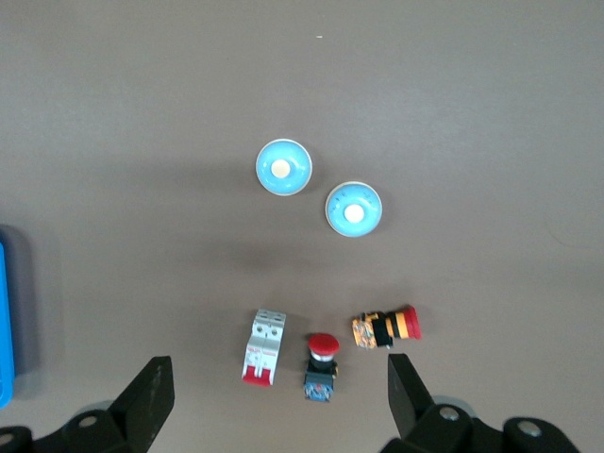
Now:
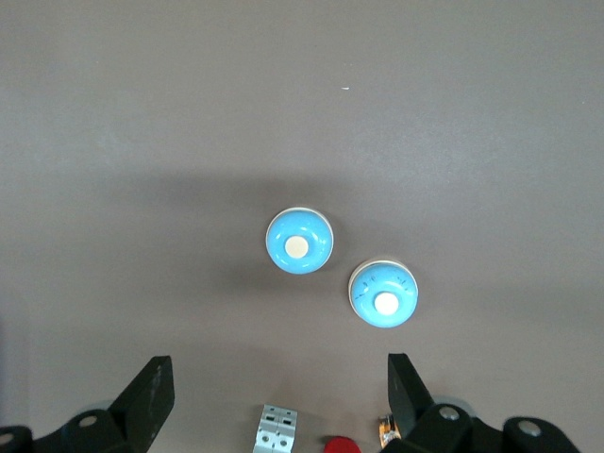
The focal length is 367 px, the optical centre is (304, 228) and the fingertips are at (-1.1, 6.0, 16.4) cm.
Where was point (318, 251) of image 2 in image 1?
[299, 174]
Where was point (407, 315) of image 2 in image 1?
[372, 226]
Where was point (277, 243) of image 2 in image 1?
[265, 166]
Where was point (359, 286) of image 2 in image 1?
[332, 201]
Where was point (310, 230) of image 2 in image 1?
[291, 155]
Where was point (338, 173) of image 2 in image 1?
[315, 110]
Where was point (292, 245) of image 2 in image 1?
[277, 168]
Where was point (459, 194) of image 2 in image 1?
[415, 125]
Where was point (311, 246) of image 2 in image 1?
[293, 170]
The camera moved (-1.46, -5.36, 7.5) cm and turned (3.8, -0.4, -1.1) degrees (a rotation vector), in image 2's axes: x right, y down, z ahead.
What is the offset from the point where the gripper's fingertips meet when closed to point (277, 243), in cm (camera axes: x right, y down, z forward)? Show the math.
Same point in image 1: (265, 166)
Lens distortion: small
Without the rotation = (265, 166) rotated by (-3.8, 0.4, 1.1) degrees = (269, 190)
Shift in y = 190 − 243 = -53 px
Pixels from centre = 190 − 228 = -38 px
Depth = (focal length × move down − pixels from centre × move ahead) ÷ shift = (367 × (-5.36) − (-38) × 7.5) ÷ (-53) = (-1967.12 − (-285)) ÷ (-53) = -1682.12 ÷ (-53) = 31.7 cm
Right of the camera = (x − centre x) × depth ÷ focal length = (277 − 304) × 31.7 ÷ 367 = -2.3 cm
Down from the camera = (y − centre y) × depth ÷ focal length = (243 − 228) × 31.7 ÷ 367 = 1.3 cm
Offset = (right, down, depth) − fingertips = (-2.3, 1.3, 31.7) − (-1.1, 6.0, 16.4) = (-1.2, -4.7, 15.3) cm
Is that point where the fingertips would close? no
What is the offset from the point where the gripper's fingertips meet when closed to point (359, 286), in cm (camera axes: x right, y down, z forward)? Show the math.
Same point in image 1: (332, 201)
Lens distortion: small
Without the rotation = (332, 201) rotated by (-3.8, 0.4, 1.1) degrees = (335, 226)
Shift in y = 226 − 286 = -60 px
Pixels from centre = 226 − 228 = -2 px
Depth = (focal length × move down − pixels from centre × move ahead) ÷ shift = (367 × (-5.36) − (-2) × 7.5) ÷ (-60) = (-1967.12 − (-15)) ÷ (-60) = -1952.12 ÷ (-60) = 32.5 cm
Right of the camera = (x − centre x) × depth ÷ focal length = (359 − 304) × 32.5 ÷ 367 = 4.9 cm
Down from the camera = (y − centre y) × depth ÷ focal length = (286 − 228) × 32.5 ÷ 367 = 5.1 cm
Offset = (right, down, depth) − fingertips = (4.9, 5.1, 32.5) − (-1.1, 6.0, 16.4) = (6.0, -0.9, 16.1) cm
Is that point where the fingertips would close? no
